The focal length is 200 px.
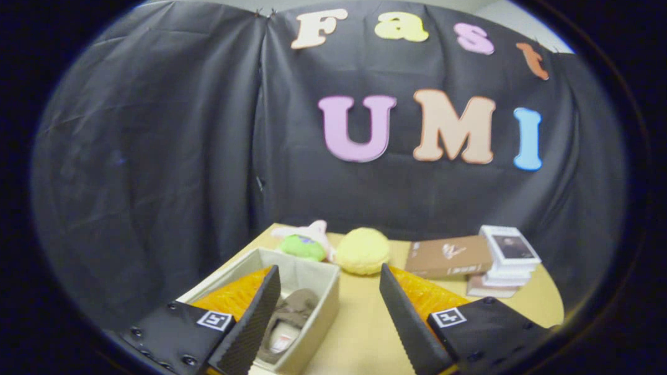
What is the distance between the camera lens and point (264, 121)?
33.06 inches

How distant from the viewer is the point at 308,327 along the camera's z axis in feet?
0.70

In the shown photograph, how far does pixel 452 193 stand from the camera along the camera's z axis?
723mm

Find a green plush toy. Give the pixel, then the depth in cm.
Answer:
(301, 246), 53.7 cm

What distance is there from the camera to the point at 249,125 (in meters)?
0.81

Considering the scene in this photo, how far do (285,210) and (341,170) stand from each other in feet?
1.12

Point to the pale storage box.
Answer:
[309,332]

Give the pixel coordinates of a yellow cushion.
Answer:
(362, 250)

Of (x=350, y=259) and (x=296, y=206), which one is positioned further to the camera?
(x=296, y=206)

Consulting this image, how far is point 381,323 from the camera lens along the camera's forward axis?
1.176 feet

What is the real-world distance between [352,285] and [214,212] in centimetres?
62.8

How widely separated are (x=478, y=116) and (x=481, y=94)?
0.12 m

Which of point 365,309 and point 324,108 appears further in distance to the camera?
point 324,108

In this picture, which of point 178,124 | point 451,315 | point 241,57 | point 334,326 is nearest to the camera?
point 451,315

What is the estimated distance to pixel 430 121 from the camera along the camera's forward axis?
68.8 cm

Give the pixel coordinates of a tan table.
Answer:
(359, 346)

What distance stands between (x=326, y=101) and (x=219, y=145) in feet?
1.64

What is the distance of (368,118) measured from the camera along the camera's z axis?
2.526ft

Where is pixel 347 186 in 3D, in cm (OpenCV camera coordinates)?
(6.1, -0.6, 87.1)

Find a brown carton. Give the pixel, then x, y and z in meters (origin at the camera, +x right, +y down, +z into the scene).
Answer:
(450, 257), at (0.338, 0.230, 0.486)

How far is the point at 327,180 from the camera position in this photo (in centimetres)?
88.5

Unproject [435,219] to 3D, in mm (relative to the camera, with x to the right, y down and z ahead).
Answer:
(432, 154, 773)
